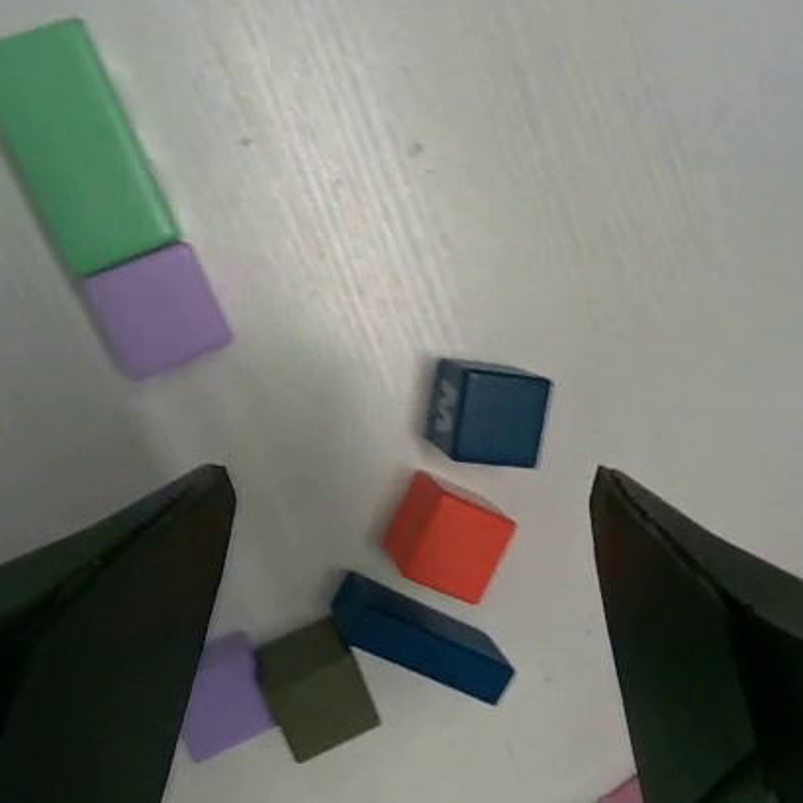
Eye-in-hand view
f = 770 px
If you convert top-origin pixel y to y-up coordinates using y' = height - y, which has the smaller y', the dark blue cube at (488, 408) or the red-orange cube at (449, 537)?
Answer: the red-orange cube
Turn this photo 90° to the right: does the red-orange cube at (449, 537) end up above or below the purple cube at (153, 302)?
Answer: below
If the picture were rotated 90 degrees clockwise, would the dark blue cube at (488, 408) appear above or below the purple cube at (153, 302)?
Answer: below
